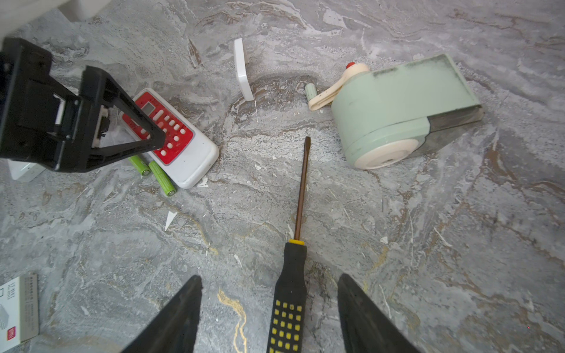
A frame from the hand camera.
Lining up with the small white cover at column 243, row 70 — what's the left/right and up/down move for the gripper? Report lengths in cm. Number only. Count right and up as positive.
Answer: -2.3, +8.4
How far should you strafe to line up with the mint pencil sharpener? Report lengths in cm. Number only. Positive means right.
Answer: +9.8
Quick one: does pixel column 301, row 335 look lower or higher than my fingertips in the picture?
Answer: lower
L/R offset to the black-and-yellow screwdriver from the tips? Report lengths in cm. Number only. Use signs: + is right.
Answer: +3.3
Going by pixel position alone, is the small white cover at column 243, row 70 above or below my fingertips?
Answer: above
